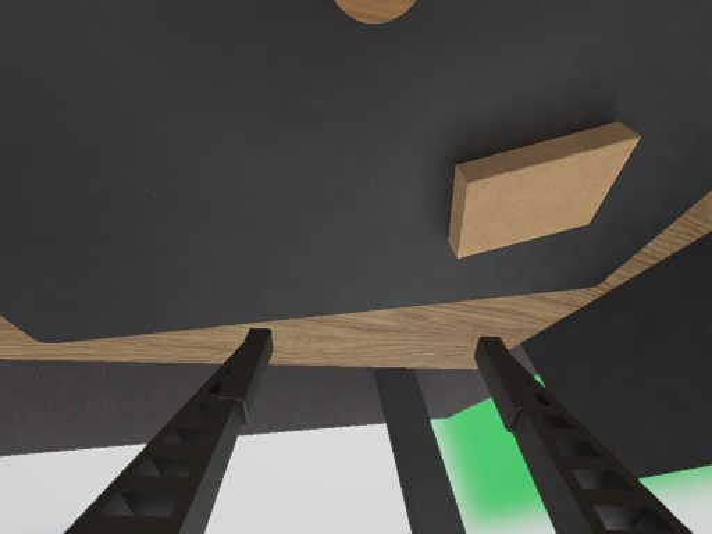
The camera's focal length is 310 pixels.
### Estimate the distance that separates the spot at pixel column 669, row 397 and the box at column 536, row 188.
562 mm.

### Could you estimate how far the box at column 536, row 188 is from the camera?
216 mm.

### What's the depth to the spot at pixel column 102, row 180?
175 mm.

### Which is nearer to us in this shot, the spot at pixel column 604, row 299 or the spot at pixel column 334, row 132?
The spot at pixel column 334, row 132.

